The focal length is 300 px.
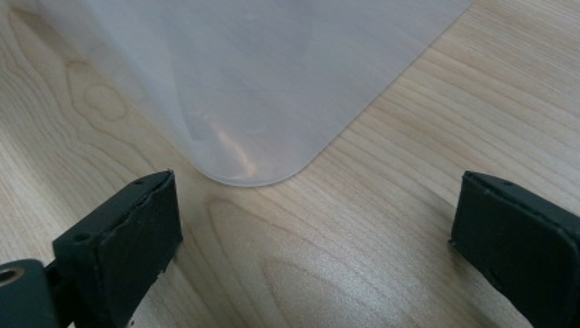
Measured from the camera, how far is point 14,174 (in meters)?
0.11

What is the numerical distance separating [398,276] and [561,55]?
13.1 cm

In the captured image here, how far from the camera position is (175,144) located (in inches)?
4.51

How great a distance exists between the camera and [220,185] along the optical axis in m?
0.11

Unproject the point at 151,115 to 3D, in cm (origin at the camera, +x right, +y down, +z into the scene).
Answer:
(-5.6, -2.0, 12.1)

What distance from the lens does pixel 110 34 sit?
144 mm

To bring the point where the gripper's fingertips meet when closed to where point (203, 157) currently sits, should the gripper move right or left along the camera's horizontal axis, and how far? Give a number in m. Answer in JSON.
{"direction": "left", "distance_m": 0.041}

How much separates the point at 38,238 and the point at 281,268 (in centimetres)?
8.1

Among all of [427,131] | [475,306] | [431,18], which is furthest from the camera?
[431,18]

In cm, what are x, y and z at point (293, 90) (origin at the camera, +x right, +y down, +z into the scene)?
(0.2, -3.1, 12.6)

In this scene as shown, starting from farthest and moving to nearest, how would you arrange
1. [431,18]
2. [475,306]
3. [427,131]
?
[431,18]
[427,131]
[475,306]

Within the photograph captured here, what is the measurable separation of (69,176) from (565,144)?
0.19 metres

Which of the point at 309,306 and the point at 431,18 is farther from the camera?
the point at 431,18

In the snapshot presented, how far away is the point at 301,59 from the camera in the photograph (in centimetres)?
13.5

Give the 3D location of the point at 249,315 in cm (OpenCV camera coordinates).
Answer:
(-1.2, 4.5, 8.7)

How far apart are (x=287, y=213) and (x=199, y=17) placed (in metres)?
0.11

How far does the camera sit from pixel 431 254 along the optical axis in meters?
0.10

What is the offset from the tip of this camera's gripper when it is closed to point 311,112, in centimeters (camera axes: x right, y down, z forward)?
(0.0, -2.7, 0.8)

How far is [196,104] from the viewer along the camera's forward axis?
123 millimetres

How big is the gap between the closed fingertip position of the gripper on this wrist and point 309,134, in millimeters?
18

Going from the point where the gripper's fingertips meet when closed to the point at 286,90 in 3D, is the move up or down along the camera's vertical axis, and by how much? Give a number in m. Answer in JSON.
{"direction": "up", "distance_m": 0.037}

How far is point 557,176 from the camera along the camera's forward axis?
0.351 feet

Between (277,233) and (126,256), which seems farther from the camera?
(277,233)

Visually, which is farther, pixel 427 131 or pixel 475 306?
pixel 427 131

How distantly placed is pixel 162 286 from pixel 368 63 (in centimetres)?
12.0

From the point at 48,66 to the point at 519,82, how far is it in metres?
0.21

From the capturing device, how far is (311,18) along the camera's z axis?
148mm
